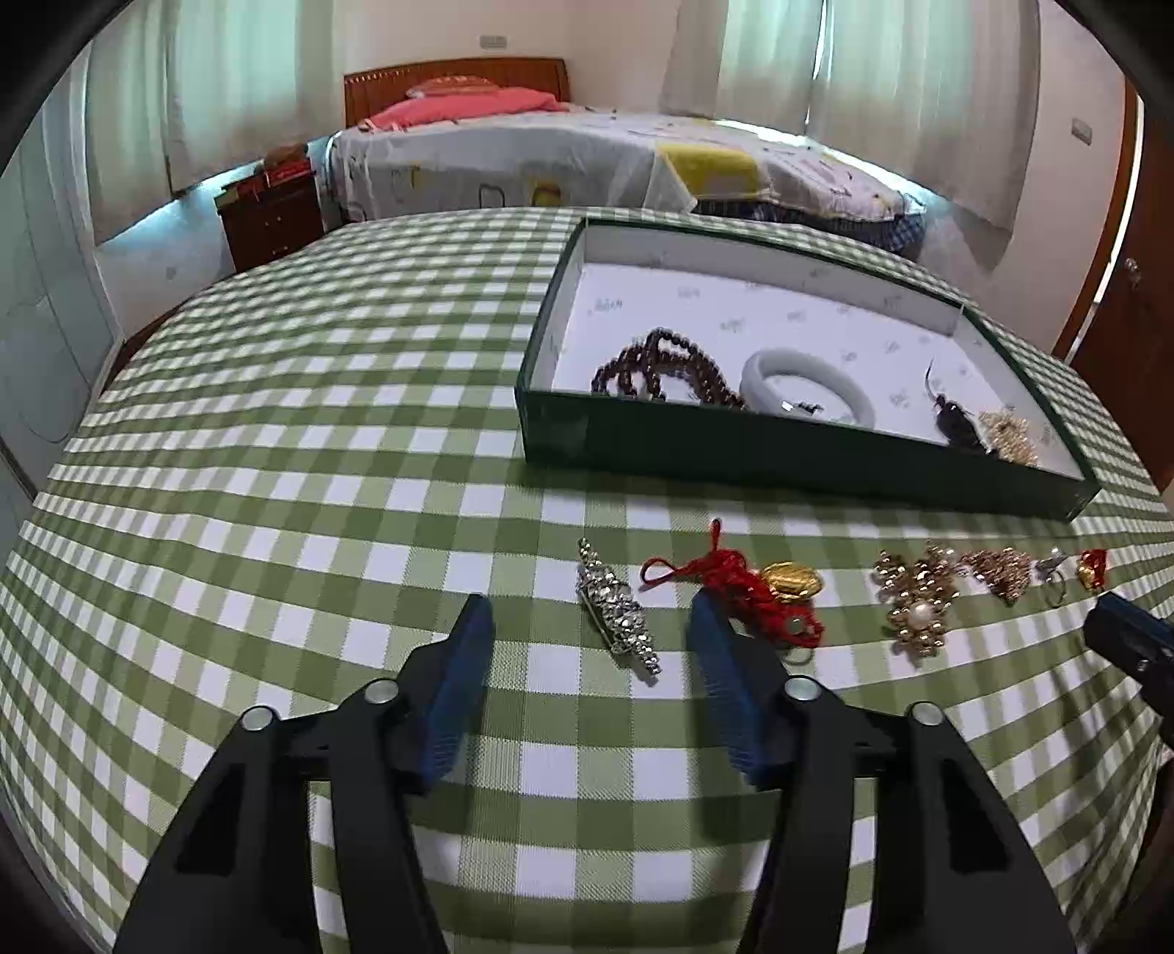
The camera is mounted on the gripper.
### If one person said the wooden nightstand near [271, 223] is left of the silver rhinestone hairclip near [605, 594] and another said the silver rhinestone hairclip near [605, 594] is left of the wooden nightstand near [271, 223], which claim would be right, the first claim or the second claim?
the first claim

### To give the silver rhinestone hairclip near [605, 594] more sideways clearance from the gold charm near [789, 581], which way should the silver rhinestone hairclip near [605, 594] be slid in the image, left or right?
left

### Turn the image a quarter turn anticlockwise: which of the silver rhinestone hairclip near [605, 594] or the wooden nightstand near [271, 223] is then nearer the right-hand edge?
the silver rhinestone hairclip

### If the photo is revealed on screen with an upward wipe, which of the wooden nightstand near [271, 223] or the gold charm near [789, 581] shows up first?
the gold charm

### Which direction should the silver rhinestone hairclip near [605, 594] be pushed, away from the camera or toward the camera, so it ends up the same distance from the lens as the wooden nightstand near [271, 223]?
away from the camera

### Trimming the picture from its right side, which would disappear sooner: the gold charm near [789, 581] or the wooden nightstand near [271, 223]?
the gold charm

